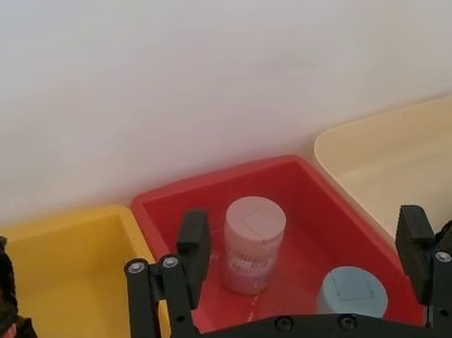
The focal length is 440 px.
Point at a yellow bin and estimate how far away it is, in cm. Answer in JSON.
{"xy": [70, 256], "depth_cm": 36.6}
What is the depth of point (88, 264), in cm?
38.1
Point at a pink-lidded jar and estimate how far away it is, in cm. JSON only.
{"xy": [256, 219], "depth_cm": 37.6}
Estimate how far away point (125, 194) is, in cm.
38.4
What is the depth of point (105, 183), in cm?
36.2
